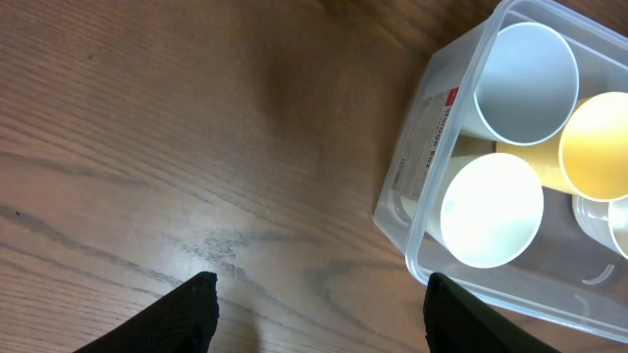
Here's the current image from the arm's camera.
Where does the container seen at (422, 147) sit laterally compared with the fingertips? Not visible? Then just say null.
7.8 cm right.
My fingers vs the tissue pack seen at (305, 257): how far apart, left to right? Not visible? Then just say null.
null
